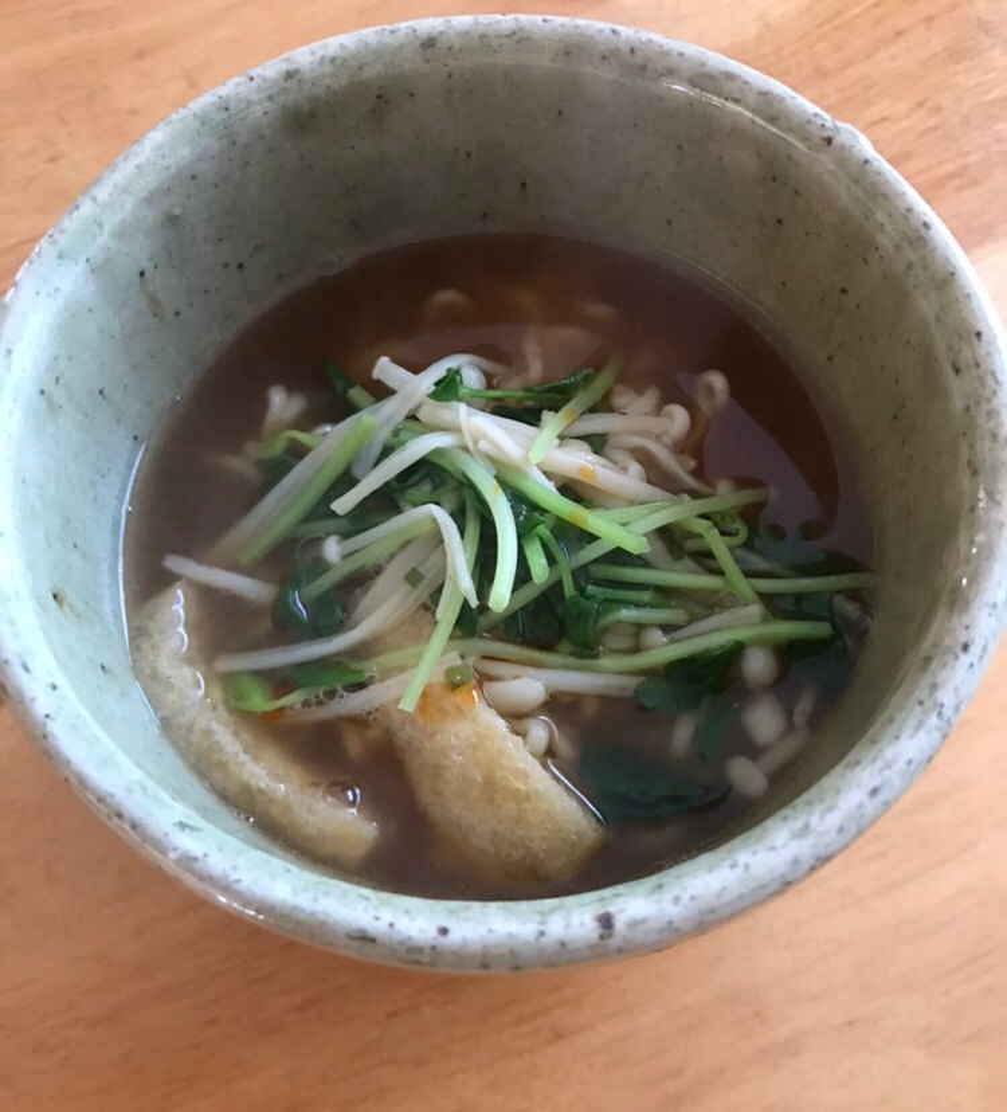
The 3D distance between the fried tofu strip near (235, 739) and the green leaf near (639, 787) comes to 55 millimeters.
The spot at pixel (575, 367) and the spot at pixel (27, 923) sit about 112 millimeters from each other.
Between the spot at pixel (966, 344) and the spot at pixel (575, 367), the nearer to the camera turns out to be the spot at pixel (966, 344).
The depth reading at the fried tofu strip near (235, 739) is 219 millimeters.
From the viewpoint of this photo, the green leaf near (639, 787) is 222 millimeters away.
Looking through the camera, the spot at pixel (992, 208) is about 250 millimeters away.
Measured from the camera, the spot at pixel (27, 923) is 217 millimeters away.
